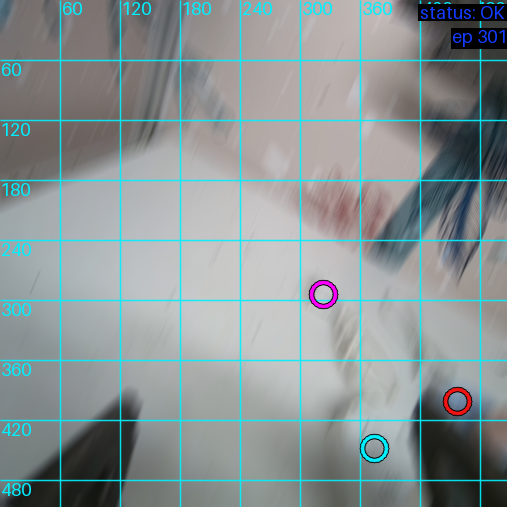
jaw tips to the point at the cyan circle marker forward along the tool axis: 86 mm.
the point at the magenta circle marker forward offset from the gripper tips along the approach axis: 267 mm.
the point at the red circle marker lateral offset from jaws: Right by 231 mm.
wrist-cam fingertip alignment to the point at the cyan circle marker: Right by 91 mm; down by 170 mm.
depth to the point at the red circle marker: 350 mm.
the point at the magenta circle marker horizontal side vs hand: Right.
